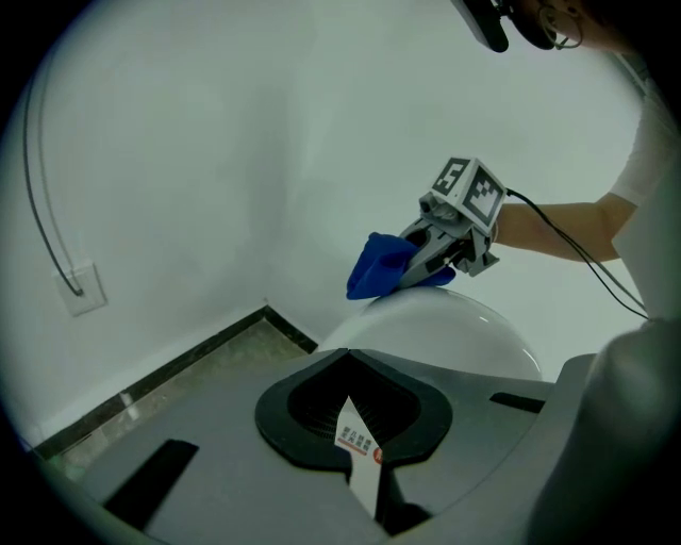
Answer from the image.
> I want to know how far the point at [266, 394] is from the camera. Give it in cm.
I'd estimate 5.5 cm.
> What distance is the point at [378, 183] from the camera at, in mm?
Looks like 448 mm.
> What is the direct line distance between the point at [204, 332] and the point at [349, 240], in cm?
Approximately 60.7 cm.
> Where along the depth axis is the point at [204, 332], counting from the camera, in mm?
Maybe 442 mm.
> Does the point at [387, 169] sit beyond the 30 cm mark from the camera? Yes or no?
Yes
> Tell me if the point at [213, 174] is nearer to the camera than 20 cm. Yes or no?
No
